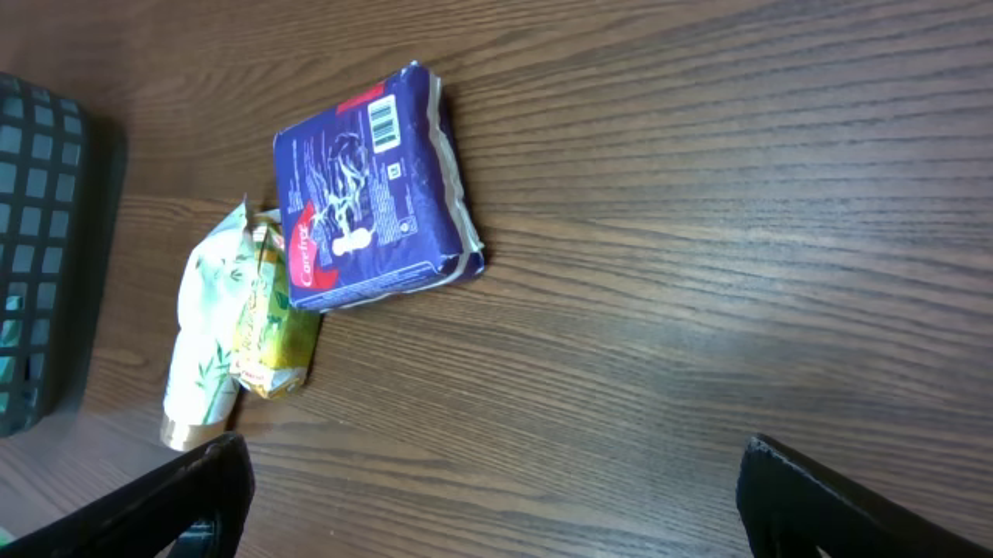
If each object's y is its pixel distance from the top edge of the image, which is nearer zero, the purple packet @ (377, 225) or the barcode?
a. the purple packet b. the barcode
b. the barcode
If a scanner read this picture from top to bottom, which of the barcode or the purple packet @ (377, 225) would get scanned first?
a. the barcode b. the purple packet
a. the barcode
